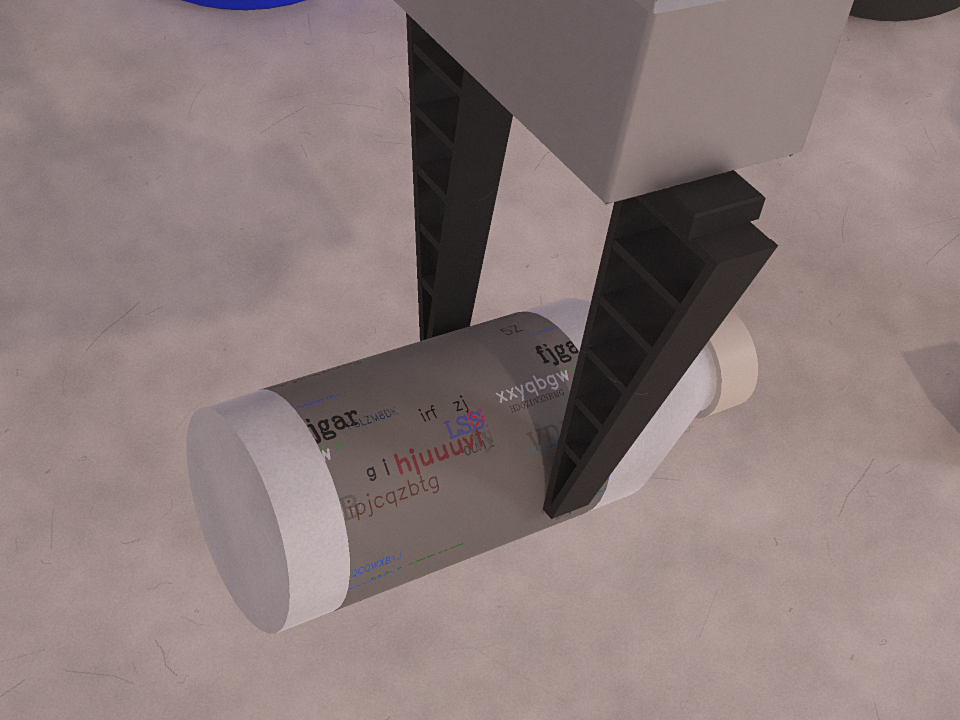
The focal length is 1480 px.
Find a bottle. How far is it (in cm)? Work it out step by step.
Pixel: (415, 459)
Edge pixels: (446, 334), (509, 541)
Apparent size = √((509 - 446)² + (541 - 334)²) = 216 px
Actual size ≈ 5.3 cm
Distance = focal length × actual size / apparent size = 1480 × 5.3 / 216 = 36.3 cm
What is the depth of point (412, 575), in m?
0.349
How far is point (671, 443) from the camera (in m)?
0.384
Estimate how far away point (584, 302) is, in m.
0.381
